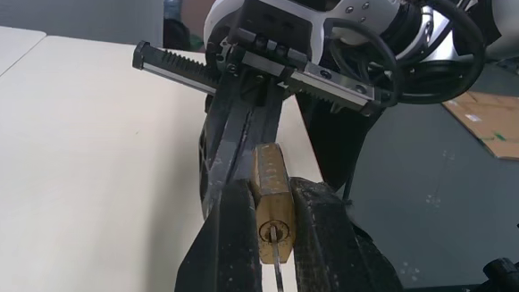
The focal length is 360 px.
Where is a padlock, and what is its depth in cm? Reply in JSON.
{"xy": [272, 214], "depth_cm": 9.1}
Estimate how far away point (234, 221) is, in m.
0.076
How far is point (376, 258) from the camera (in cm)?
6.7
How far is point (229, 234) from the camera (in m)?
0.072
